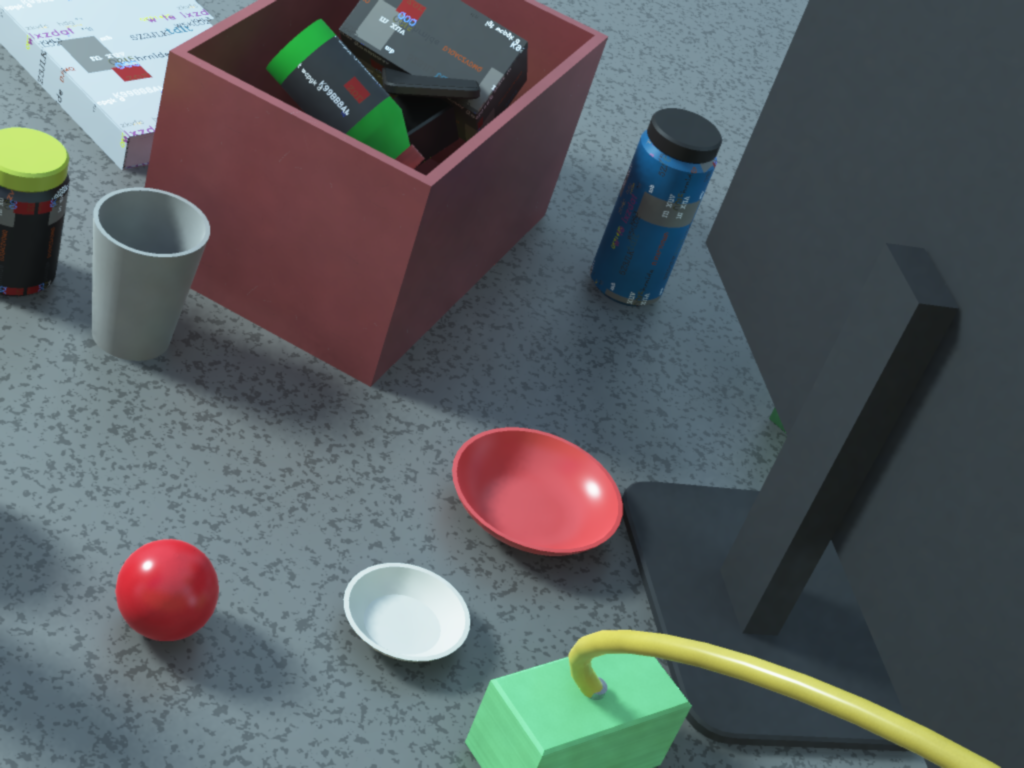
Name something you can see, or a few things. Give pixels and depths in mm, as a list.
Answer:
- monitor [885, 400]: 990 mm
- jar [656, 206]: 1308 mm

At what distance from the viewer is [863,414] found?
3.262 ft

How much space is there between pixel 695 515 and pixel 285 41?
1.509ft

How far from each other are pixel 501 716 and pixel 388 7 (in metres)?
0.562

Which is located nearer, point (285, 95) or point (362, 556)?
point (362, 556)

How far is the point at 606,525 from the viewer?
3.735ft

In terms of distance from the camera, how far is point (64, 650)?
959mm

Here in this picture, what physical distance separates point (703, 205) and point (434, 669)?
633mm

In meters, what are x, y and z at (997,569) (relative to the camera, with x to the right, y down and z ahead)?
(0.250, 0.095, 0.896)

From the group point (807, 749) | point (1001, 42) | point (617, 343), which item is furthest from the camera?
point (617, 343)

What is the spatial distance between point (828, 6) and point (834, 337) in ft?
0.735

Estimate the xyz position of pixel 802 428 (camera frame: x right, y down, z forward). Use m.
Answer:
(0.176, 0.027, 1.058)

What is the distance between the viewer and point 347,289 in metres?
1.174

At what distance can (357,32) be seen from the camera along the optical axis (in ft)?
4.146

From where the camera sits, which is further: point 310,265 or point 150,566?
point 310,265

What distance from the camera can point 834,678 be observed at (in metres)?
1.099

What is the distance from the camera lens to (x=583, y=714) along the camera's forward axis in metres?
0.951

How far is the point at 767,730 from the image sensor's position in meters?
1.049
